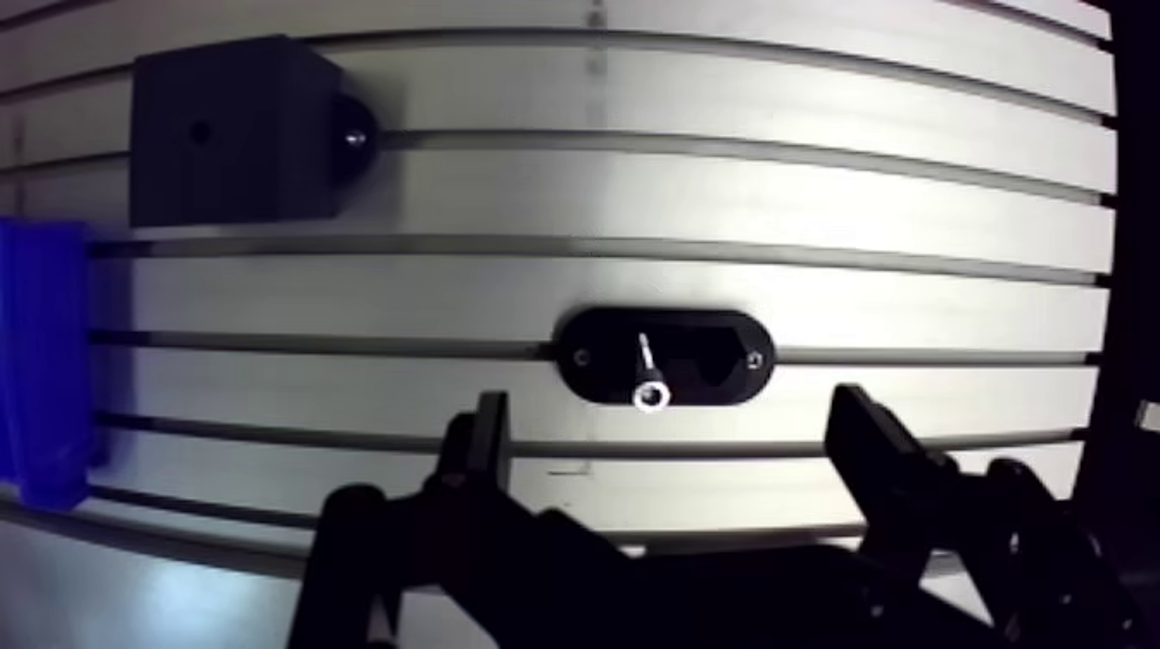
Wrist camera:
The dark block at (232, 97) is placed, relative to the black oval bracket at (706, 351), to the left in this shot.
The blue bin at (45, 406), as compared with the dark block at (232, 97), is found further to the left in the image.
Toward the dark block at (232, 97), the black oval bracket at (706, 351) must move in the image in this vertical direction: up.
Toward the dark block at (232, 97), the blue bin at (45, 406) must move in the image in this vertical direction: up.
